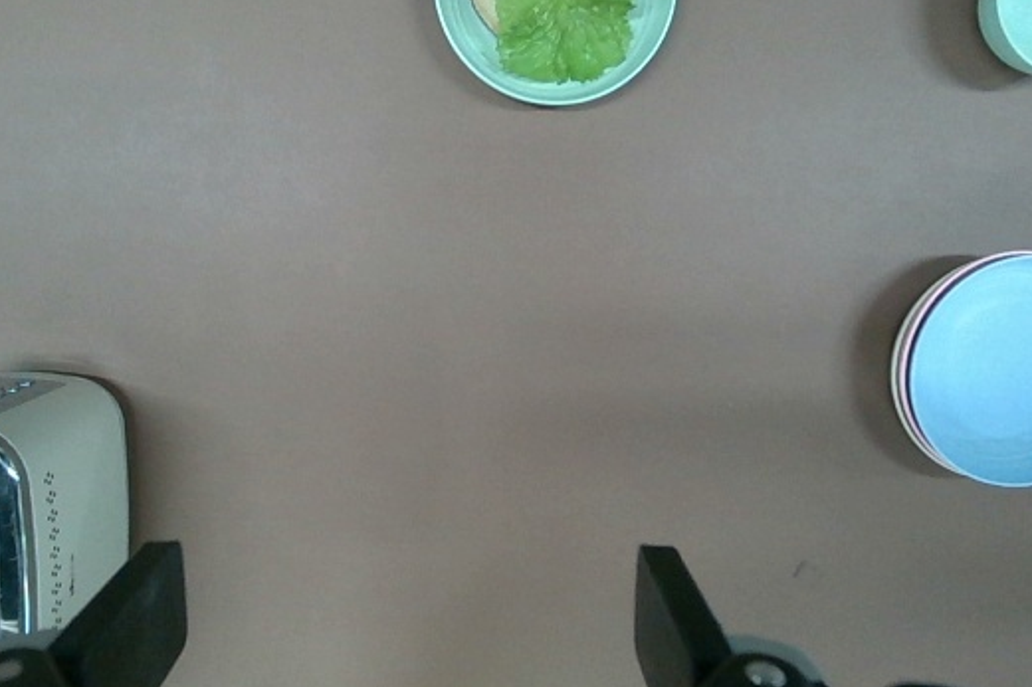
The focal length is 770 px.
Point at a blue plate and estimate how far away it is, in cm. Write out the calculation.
Pixel: (999, 347)
Endpoints: (997, 262), (997, 484)
Span in pixels = 484 - 262 = 222 px
Actual span ≈ 18.7 cm
Depth = focal length * actual span / span in pixels = 770 * 18.7 / 222 = 64.9 cm
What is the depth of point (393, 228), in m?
0.649
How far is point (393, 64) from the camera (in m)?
0.634
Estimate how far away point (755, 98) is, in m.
0.647
